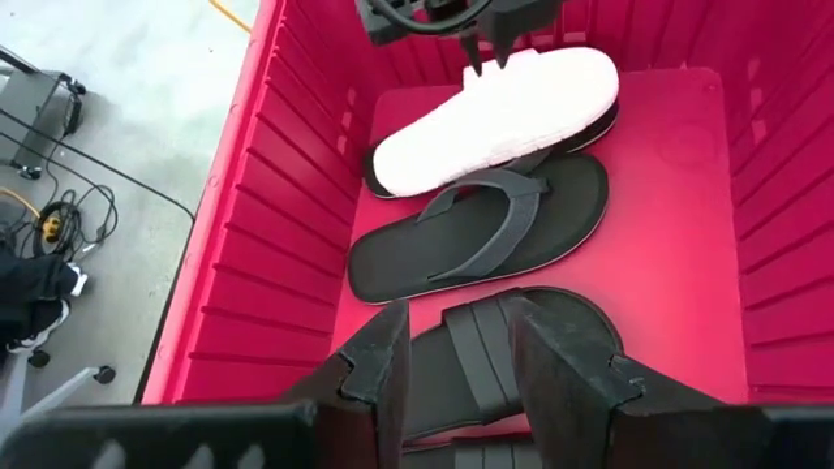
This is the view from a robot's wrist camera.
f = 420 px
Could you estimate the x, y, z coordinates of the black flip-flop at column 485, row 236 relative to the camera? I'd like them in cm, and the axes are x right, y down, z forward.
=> (6.3, -0.2, 41.3)
